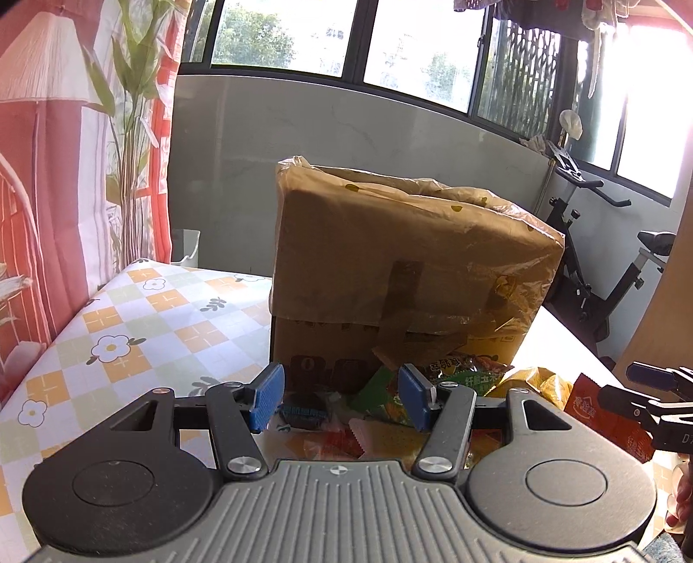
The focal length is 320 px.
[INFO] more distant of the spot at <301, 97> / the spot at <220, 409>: The spot at <301, 97>.
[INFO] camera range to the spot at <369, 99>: 1.33m.
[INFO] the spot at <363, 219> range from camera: 0.25m.
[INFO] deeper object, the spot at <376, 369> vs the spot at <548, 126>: The spot at <548, 126>.
